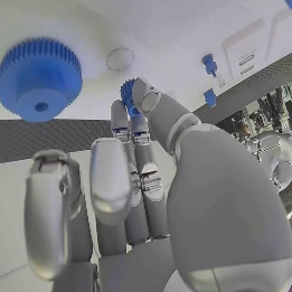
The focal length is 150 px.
**Question:** Could you figure out which of the point at [108, 108] and the board at [193, 4] is farther away? Answer in JSON.
**Answer:** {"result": "point at [108, 108]"}

**Question:** Which one is more distant from the lens: the point at [142, 25] or the point at [219, 51]? Answer in JSON.
**Answer:** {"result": "point at [219, 51]"}

**Question:** For this image, is the point at [89, 59] less than 70 mm away from the camera? Answer in JSON.
**Answer:** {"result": false}

**Question:** the depth at the point at [234, 59] (mm)? Answer in JSON.
**Answer:** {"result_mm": 161}

